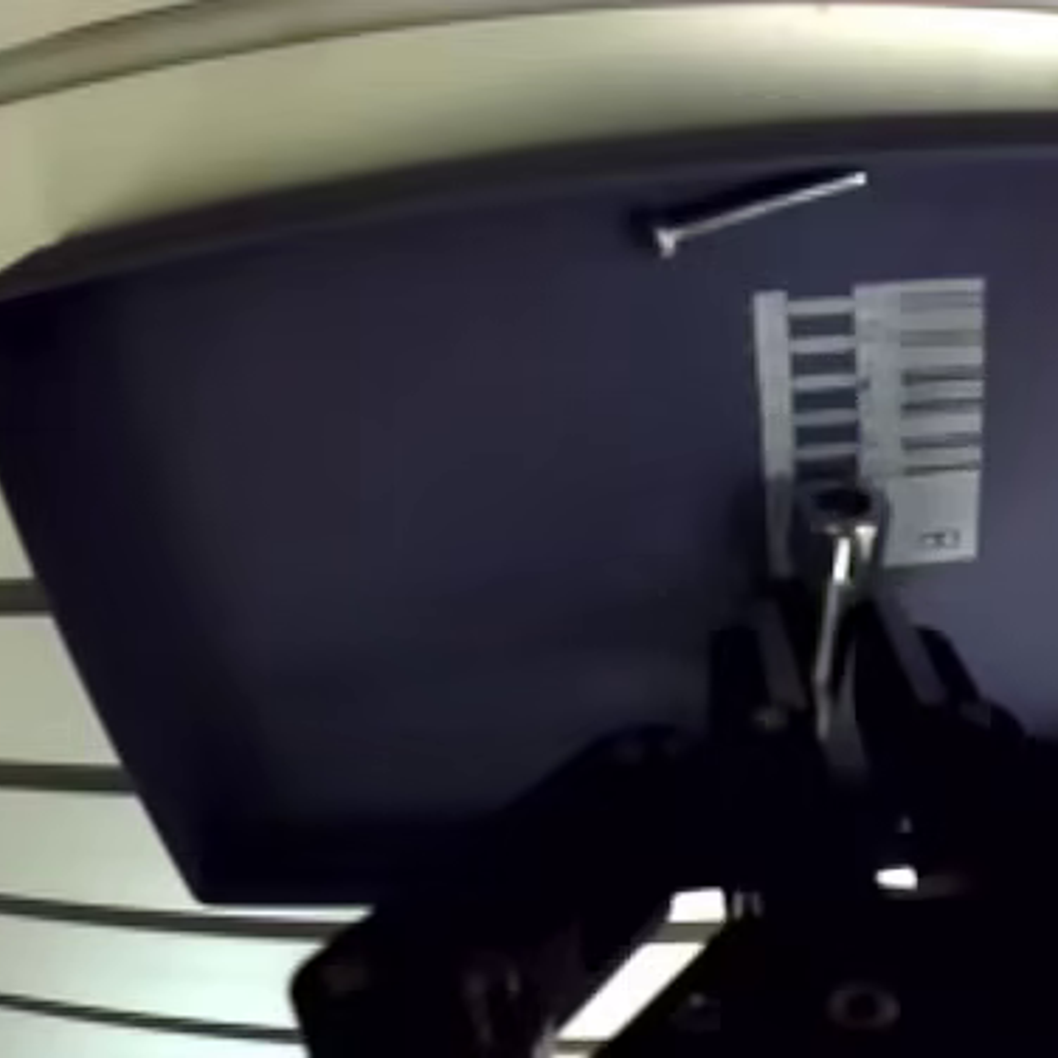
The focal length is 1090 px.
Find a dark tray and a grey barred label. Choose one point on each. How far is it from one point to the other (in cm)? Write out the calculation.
Dark tray: at (350, 507), depth ~ 17.6 cm
Grey barred label: at (882, 381), depth ~ 16.4 cm
Offset across the image ~ 8.8 cm
Depth offset = 17.6 - 16.4 = 1.2 cm
Total distance = sqrt(offset across the image**2 + depth offset**2) = sqrt(8.8**2 + 1.2**2) = 8.9 cm
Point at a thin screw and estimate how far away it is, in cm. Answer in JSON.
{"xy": [758, 206], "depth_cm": 14.6}
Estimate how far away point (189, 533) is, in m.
0.18
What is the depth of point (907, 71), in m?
0.14
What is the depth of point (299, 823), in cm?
20.4
